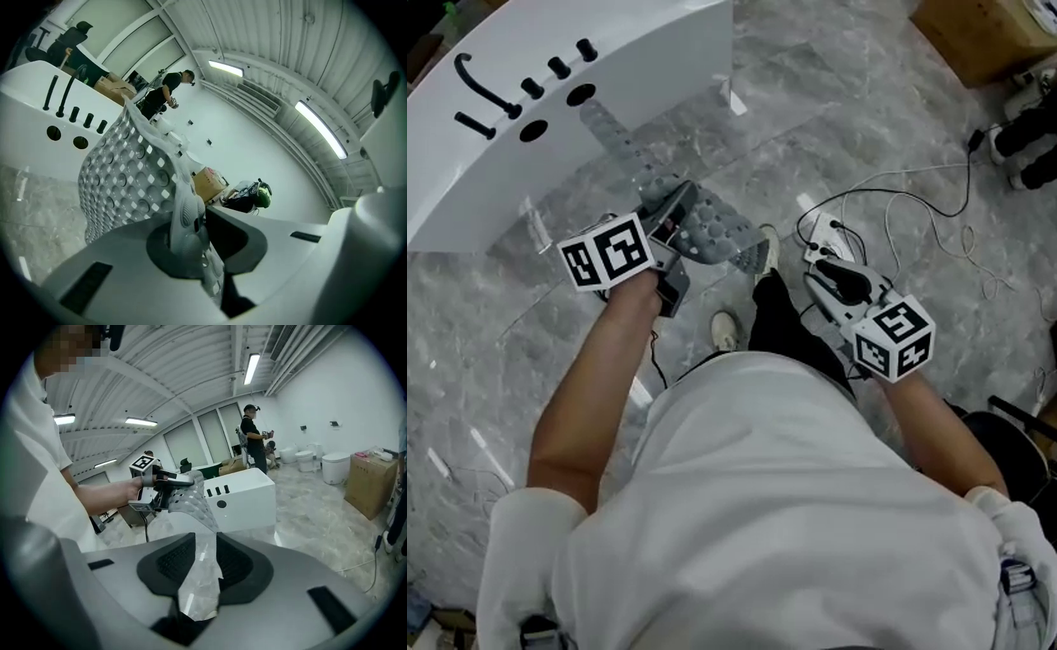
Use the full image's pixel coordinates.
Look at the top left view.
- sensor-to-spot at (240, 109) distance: 9 ft
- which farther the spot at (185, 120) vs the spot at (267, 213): the spot at (185, 120)
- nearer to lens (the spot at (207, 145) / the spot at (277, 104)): the spot at (277, 104)
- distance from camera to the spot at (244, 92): 7 ft
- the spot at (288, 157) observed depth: 7 ft
